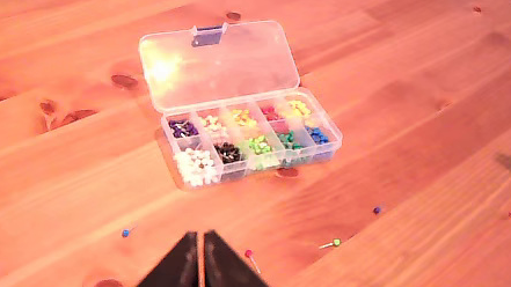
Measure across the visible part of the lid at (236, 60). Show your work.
Physical size ~ 13.1 cm
Opposite edges: (145, 76), (290, 51)
Size in the image = sqrt((290 - 145)**2 + (76 - 51)**2) = 147 px
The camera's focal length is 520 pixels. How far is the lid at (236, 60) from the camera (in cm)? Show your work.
Distance = focal length * physical size / size in the image = 520 * 13.1 / 147 = 46.3 cm
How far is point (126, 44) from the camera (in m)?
0.47
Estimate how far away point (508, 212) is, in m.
0.39
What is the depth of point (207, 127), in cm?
40.2
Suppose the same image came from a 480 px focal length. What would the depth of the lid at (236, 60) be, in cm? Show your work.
Distance = focal length * physical size / size in the image = 480 * 13.1 / 147 = 42.8 cm
